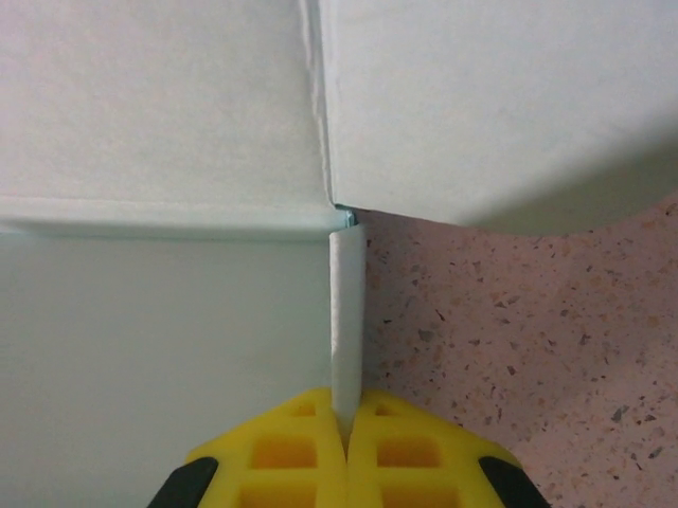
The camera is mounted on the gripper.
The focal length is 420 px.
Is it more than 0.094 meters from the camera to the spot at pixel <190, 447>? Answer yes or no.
Yes.

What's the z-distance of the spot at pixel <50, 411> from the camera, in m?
0.121 meters.

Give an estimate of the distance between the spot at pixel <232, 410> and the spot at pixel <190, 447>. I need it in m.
0.017 meters.

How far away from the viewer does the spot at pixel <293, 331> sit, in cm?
11.9 centimeters.

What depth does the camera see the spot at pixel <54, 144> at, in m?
0.119 meters.

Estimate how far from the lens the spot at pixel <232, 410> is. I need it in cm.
12.1 centimeters.

